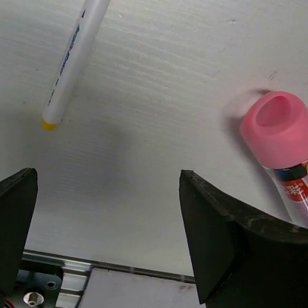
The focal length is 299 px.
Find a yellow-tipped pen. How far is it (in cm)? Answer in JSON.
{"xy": [79, 41], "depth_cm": 18.8}
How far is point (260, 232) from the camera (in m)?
0.070
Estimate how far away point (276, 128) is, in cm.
18.2
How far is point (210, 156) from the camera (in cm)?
23.1
